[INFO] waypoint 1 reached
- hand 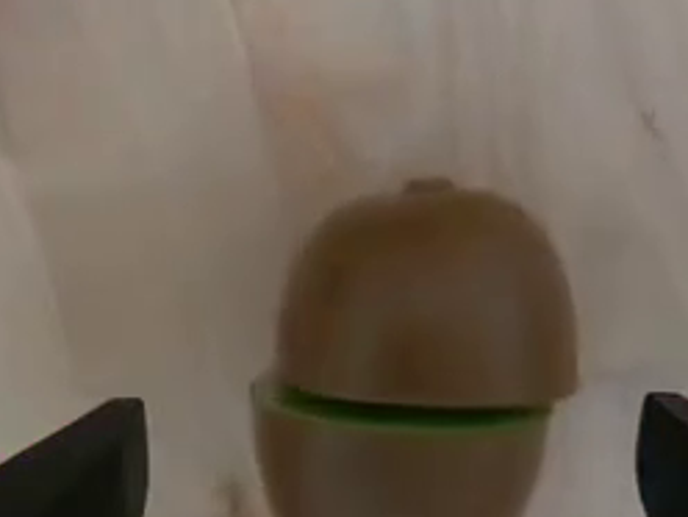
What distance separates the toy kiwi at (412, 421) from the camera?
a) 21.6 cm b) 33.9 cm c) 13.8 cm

c)

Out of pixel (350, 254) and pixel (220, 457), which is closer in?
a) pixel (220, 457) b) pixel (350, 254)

b)

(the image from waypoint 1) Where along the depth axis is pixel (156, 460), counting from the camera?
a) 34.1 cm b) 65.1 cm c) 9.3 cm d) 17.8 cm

d)

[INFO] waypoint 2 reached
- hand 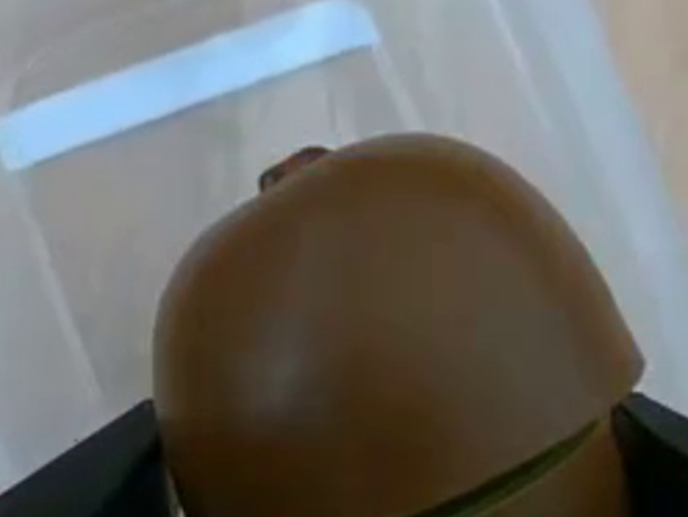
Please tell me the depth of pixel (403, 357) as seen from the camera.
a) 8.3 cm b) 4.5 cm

a)

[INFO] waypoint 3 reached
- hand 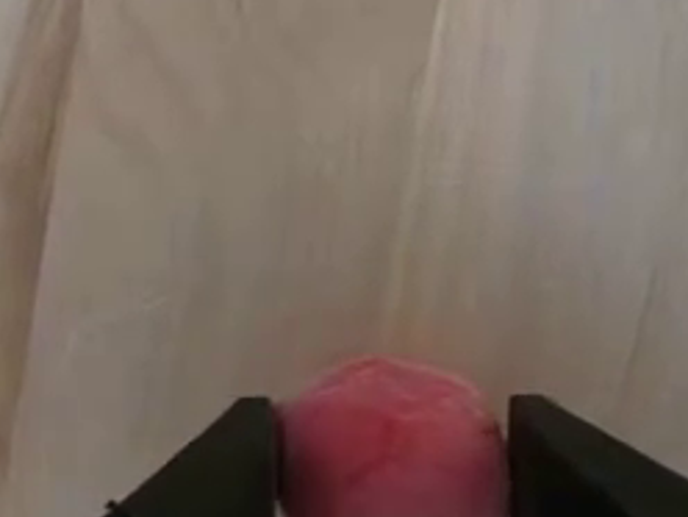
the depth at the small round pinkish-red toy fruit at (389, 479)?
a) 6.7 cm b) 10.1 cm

b)

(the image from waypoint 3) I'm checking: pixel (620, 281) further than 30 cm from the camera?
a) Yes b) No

b)

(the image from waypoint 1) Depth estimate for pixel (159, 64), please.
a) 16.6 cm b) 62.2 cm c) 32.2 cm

a)

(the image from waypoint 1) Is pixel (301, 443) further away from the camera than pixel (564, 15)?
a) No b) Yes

a)

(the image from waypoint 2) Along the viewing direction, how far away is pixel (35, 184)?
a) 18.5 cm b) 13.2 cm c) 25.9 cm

a)

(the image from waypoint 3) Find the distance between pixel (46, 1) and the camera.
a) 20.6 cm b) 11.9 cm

b)

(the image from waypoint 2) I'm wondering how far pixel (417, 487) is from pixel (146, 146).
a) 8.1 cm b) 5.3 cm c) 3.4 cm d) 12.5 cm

d)

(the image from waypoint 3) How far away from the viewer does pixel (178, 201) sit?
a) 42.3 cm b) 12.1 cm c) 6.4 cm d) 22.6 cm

b)

